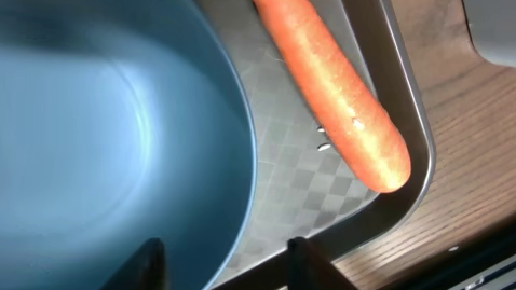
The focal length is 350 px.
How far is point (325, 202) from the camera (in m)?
0.206
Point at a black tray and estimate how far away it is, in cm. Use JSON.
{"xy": [315, 203], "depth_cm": 20.6}
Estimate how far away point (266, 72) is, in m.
0.170
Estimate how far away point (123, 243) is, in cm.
17.4
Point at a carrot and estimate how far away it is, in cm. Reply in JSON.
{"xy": [351, 115], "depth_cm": 15.7}
